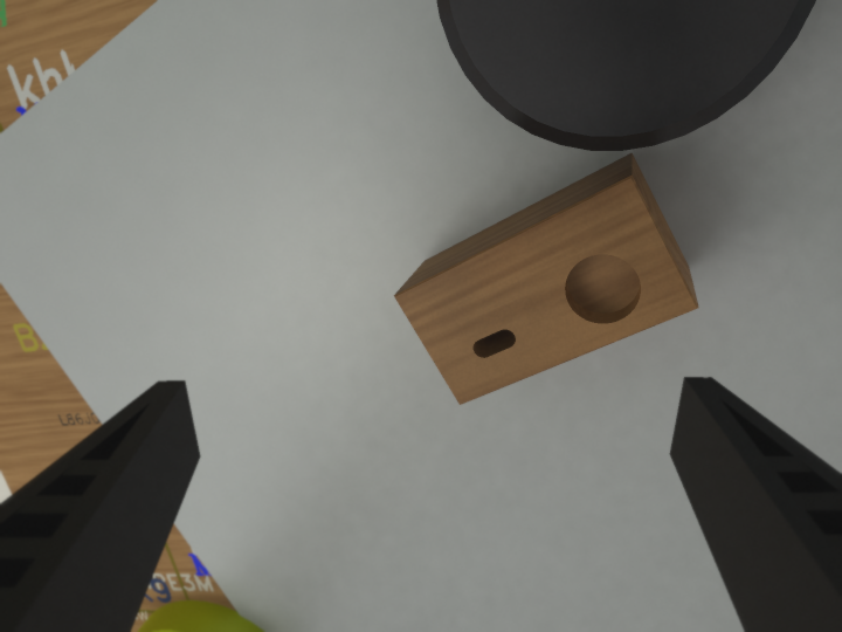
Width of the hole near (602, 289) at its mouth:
2 cm
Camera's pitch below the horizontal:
63°
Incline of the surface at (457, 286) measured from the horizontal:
0°
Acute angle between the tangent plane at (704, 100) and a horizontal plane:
1°
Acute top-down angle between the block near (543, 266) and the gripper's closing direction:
31°
